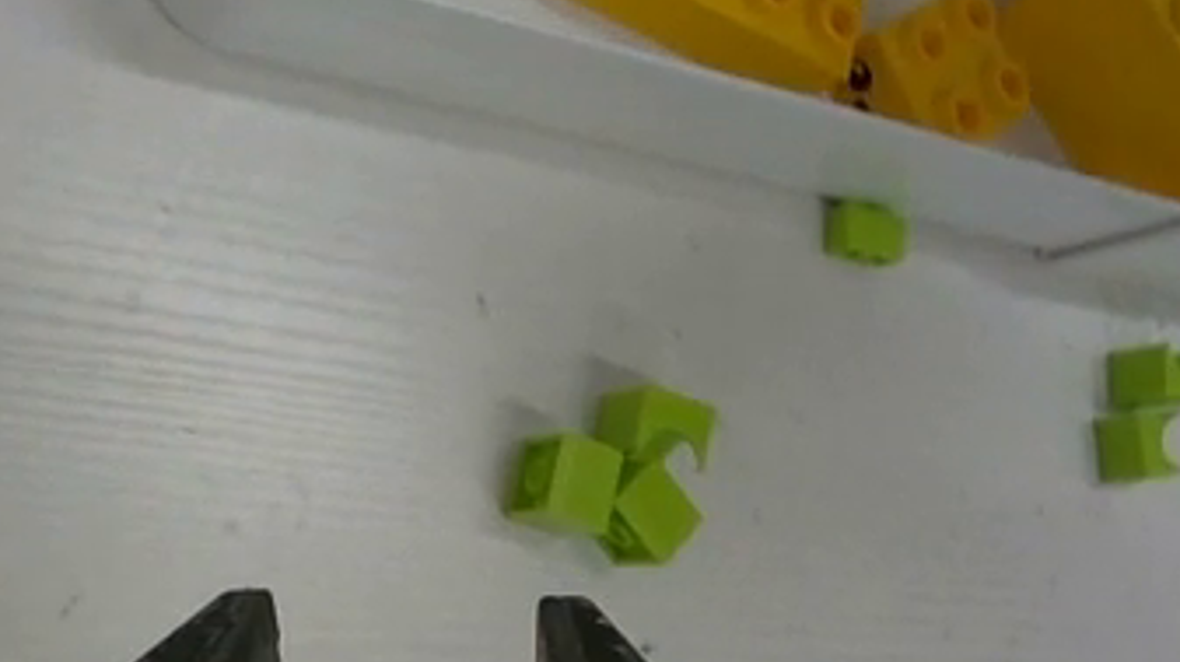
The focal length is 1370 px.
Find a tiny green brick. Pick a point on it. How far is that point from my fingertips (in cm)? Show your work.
Where the fingertips would meet: pixel (422, 624), depth ≈ 14.9 cm
Tiny green brick: pixel (565, 474), depth ≈ 24.3 cm
Forward = object depth − fingertip depth = 24.3 − 14.9 = 9.4 cm
Right of the fingertips ≈ 2.2 cm
Down from the fingertips ≈ -1.6 cm
Total distance = √(forward² + right² + down²) = √(9.4² + 2.2² + (-1.6)²) = 9.8 cm
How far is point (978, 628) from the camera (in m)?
0.307
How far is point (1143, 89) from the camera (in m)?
0.298
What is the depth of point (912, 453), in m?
0.302
